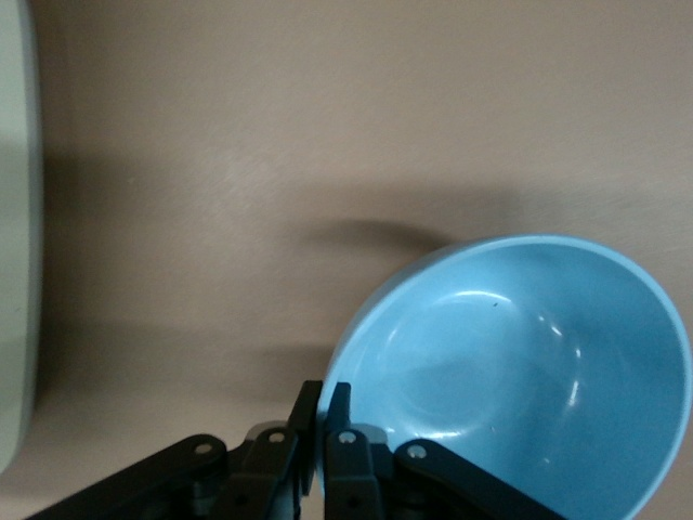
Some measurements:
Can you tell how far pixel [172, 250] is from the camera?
18.5 centimetres
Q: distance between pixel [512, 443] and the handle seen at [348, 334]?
The camera can't see the handle from here.
